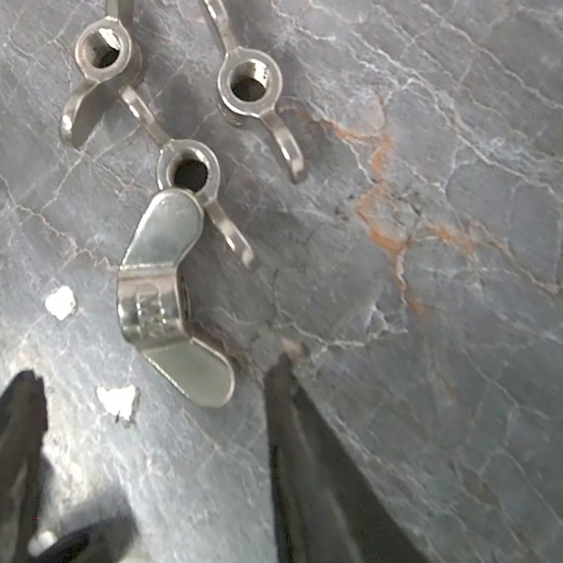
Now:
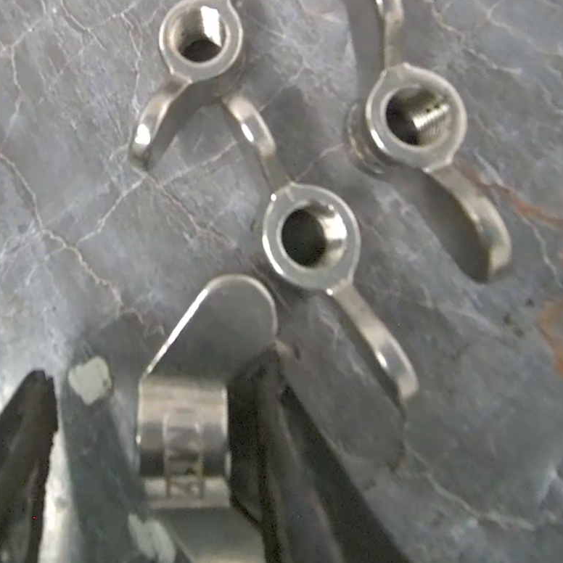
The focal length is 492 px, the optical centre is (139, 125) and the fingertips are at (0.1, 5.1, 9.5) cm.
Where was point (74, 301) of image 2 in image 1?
[43, 251]
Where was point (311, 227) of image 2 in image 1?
[202, 170]
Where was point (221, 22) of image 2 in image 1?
[116, 37]
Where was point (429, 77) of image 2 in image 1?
[256, 54]
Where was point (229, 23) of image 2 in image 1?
[122, 37]
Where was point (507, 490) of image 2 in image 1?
[345, 323]
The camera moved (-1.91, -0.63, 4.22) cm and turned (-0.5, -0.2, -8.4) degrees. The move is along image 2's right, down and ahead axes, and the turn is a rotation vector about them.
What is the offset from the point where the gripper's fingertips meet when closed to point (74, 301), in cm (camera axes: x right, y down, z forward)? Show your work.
Match in image 1: (43, 251)
Lens distortion: small
Corrected for the turn = (43, 251) rotated by (0.5, 0.2, 8.4) degrees = (28, 231)
Parallax in y = 231 - 301 = -70 px
Pixels from centre = 231 - 125 = 106 px
Depth = (focal length * move down - pixels from centre * move ahead) / parallax = (492 * (-0.63) - 106 * 4.22) / (-70) = (-309.96 - 447.32) / (-70) = -757.28 / (-70) = 10.8 cm
Right of the camera ≈ -1.4 cm
Down from the camera ≈ 3.6 cm
From the fingertips = (right, down, depth) - fingertips = (-1.4, 3.6, 10.8) - (0.1, 5.1, 9.5) = (-1.5, -1.5, 1.3) cm
Between the fingers? no
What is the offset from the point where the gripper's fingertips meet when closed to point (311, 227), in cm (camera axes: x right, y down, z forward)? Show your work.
Match in image 1: (202, 170)
Lens distortion: small
Corrected for the turn = (202, 170) rotated by (0.5, 0.2, 8.4) degrees = (197, 175)
Parallax in x = 197 - 311 = -114 px
Pixels from centre = 197 - 139 = 58 px
Depth = (focal length * move right - pixels from centre * move ahead) / parallax = (492 * (-1.91) - 58 * 4.22) / (-114) = (-939.72 - 244.76) / (-114) = -1184.48 / (-114) = 10.4 cm
Right of the camera ≈ 3.6 cm
Down from the camera ≈ 2.0 cm
From the fingertips = (right, down, depth) - fingertips = (3.6, 2.0, 10.4) - (0.1, 5.1, 9.5) = (3.5, -3.1, 0.9) cm
Between the fingers? no
